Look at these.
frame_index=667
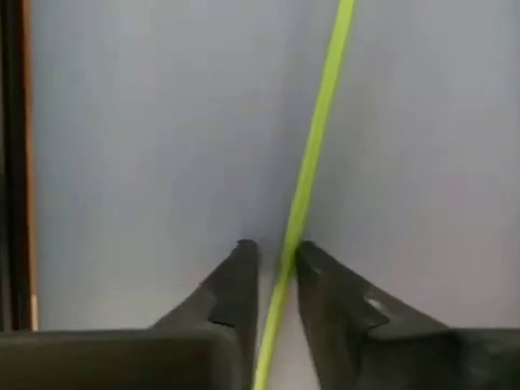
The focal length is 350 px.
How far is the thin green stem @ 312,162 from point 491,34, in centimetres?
5.1 cm.

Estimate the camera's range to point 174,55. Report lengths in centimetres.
8.7 cm.

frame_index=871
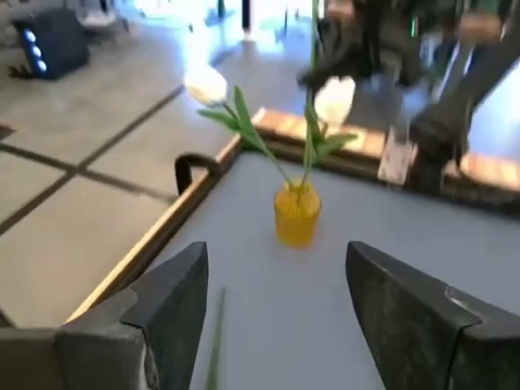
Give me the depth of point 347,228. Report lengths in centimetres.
59.8 cm.

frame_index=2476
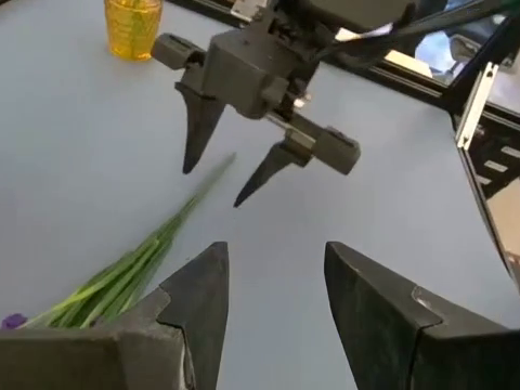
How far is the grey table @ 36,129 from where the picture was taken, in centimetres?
35.2 cm.

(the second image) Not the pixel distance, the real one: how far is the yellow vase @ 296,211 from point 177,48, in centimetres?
362.7 cm.

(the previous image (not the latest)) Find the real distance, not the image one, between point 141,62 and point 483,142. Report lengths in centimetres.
297.3 cm.

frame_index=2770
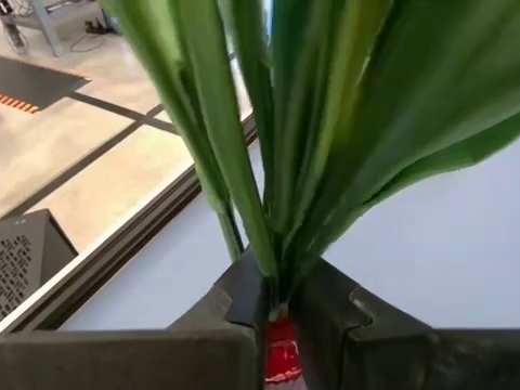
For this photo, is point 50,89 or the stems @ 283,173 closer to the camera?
The stems @ 283,173.

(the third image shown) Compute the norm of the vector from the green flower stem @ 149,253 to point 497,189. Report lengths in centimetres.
79.2 cm.

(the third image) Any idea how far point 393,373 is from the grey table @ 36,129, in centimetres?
39.7 cm.

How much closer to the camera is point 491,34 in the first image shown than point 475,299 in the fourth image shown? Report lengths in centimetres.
18.2 cm.

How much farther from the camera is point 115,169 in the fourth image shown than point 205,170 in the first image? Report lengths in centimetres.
164.7 cm.

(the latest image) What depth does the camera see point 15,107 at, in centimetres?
227.5 cm.

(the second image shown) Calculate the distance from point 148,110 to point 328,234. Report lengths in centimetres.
239.3 cm.

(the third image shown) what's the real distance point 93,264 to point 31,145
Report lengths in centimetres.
14.9 cm.

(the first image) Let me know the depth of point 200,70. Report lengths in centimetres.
8.8 cm.

